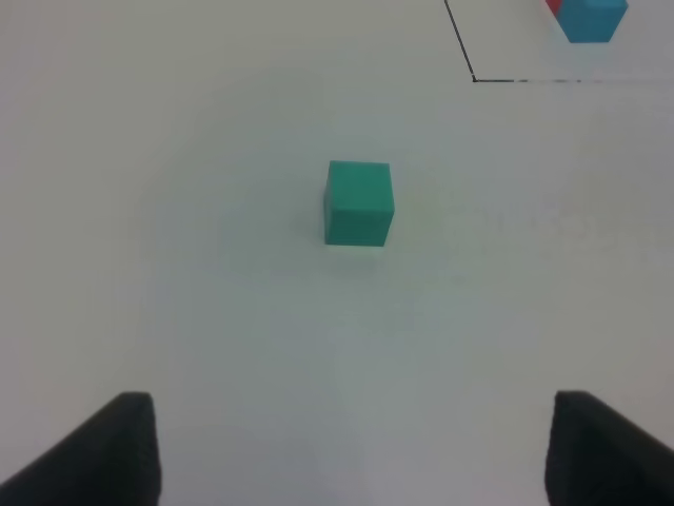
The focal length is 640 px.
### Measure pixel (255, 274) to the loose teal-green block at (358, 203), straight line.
About 8.0 cm, straight-line.

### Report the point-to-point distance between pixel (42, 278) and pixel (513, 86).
roughly 39.2 cm

